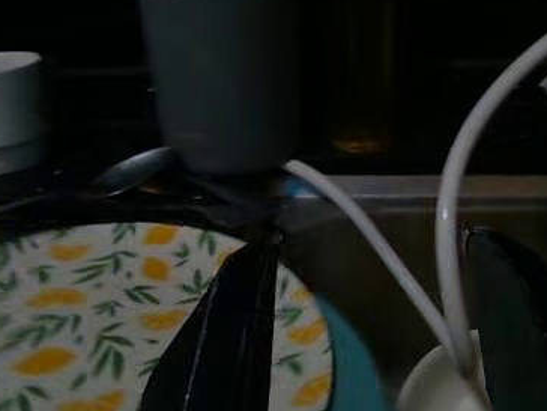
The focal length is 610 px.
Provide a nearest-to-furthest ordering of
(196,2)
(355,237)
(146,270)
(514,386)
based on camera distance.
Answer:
1. (514,386)
2. (146,270)
3. (196,2)
4. (355,237)

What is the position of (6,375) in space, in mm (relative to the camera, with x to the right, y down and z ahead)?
(-107, 68, 263)

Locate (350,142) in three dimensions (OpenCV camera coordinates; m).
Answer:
(0.060, -0.050, 0.475)

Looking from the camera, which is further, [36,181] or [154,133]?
[154,133]

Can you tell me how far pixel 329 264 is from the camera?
1.457 feet

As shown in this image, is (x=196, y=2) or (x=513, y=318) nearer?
(x=513, y=318)

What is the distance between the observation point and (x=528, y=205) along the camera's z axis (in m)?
0.437

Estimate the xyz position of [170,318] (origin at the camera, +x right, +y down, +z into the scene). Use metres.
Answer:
(-0.046, 0.051, 0.288)

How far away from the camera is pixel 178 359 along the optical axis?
0.081 m

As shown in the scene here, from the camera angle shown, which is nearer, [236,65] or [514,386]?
[514,386]

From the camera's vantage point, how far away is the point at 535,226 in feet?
1.442

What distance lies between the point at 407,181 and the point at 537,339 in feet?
1.265

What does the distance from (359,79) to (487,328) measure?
37.1 cm

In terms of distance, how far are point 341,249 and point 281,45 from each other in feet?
0.490

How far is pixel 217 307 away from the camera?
0.088m

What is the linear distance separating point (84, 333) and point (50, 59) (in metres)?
0.364

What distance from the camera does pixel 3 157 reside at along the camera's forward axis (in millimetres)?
466

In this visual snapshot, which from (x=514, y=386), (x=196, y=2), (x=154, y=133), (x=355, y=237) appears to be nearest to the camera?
(x=514, y=386)

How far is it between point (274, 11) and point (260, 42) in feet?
0.074

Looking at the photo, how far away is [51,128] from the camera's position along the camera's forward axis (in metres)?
0.493

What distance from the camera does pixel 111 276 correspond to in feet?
1.038

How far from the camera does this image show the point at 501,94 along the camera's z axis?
1.067ft

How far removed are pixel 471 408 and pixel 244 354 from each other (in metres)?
0.409
